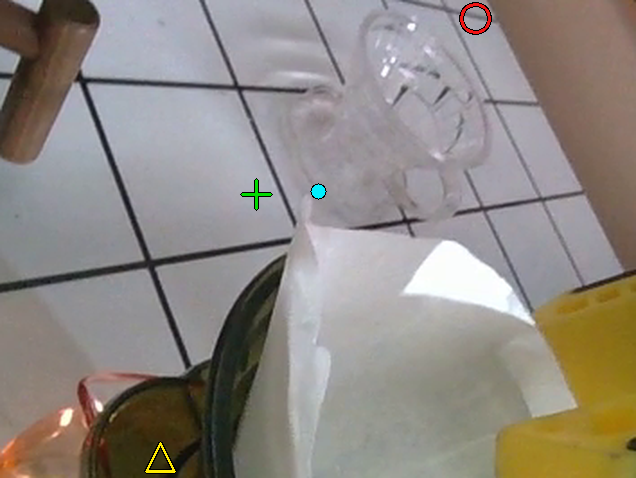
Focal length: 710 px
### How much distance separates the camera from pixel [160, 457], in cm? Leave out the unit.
19.4

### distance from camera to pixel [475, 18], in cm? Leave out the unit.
69.6

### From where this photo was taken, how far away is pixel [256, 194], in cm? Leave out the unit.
39.9

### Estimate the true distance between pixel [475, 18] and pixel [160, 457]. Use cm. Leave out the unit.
60.6

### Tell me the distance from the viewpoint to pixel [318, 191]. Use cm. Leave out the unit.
43.3

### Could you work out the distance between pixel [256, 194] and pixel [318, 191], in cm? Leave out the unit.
4.9

